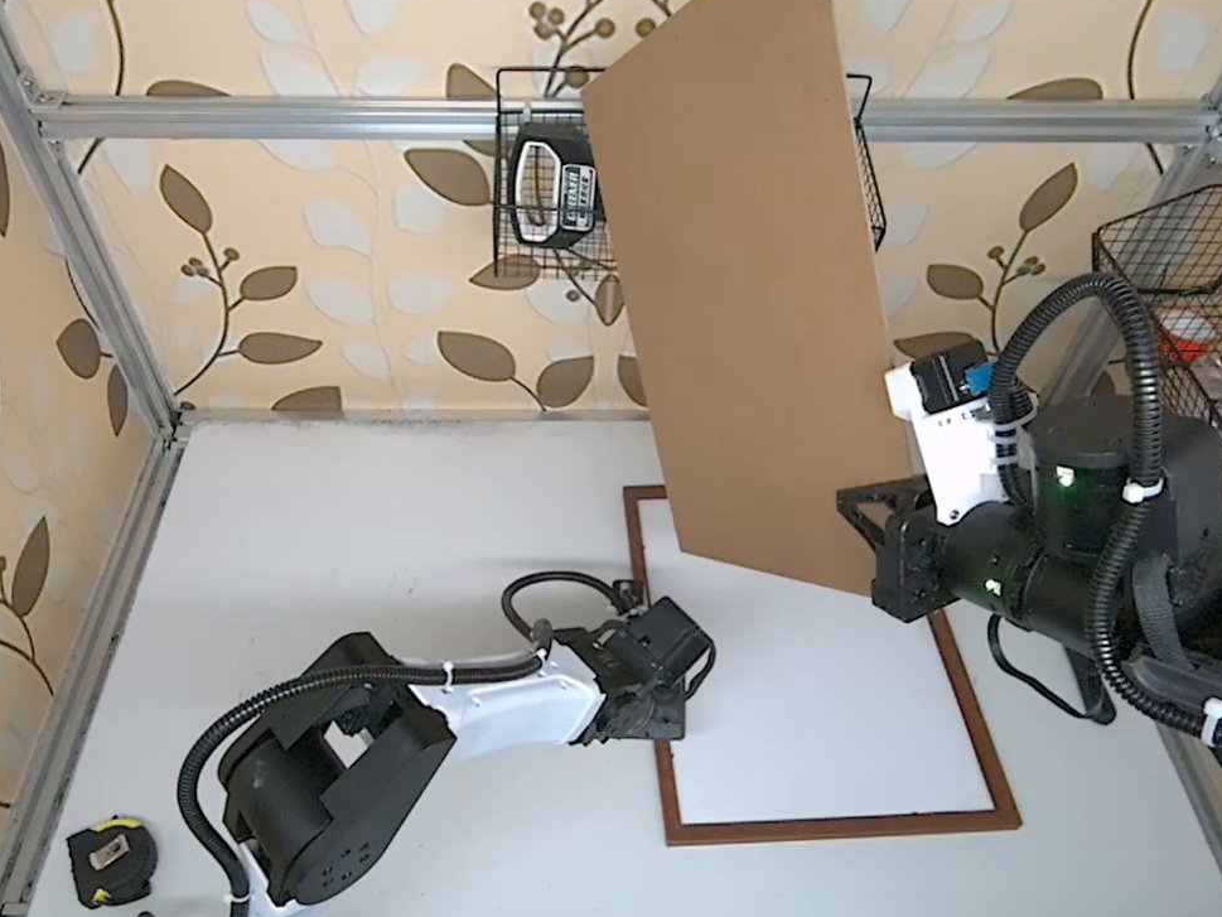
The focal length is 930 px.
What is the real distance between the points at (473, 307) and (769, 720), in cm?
58.7
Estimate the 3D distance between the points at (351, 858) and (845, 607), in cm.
70.2
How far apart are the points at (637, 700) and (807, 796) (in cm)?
29.5
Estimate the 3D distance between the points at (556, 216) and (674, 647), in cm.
42.6
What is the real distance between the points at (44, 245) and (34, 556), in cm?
33.7
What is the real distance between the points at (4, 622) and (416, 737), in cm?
64.7
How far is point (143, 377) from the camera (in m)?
1.199
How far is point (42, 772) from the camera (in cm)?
97.1
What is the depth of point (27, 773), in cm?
97.8
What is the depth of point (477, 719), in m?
0.558
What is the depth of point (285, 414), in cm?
125.3
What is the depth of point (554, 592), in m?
0.886
